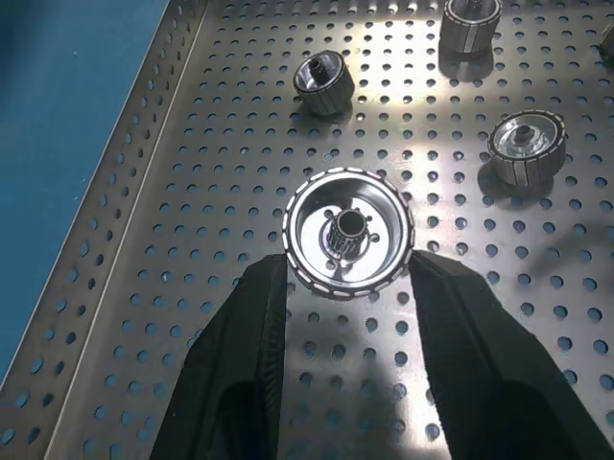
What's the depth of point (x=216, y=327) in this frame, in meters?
0.074
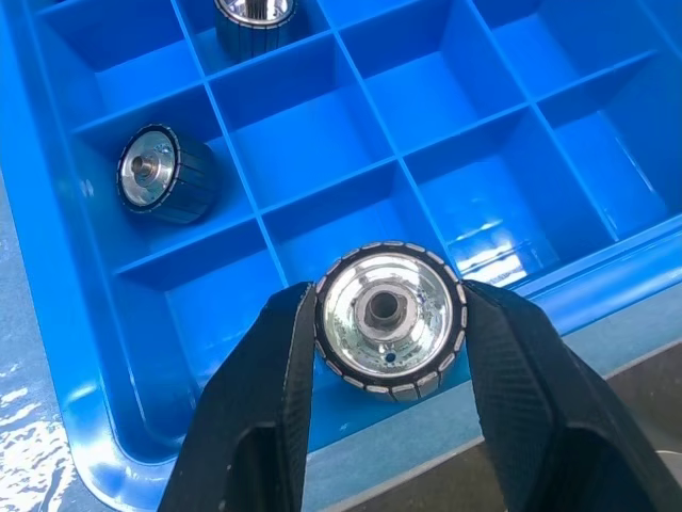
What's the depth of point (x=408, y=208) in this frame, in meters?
0.146
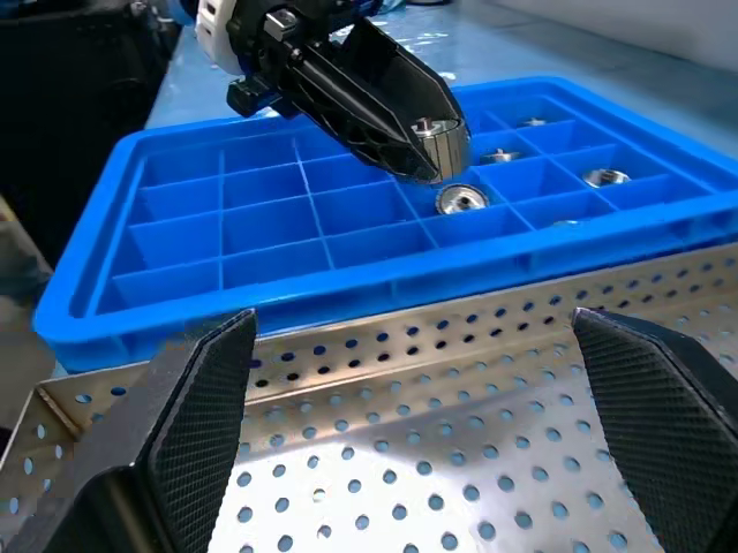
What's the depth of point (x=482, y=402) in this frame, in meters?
0.210
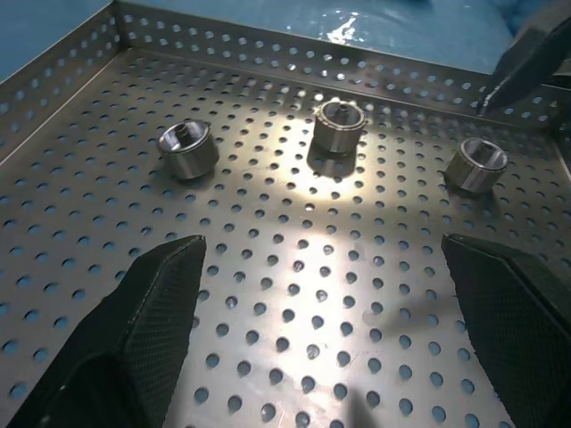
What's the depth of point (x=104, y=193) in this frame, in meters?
0.208
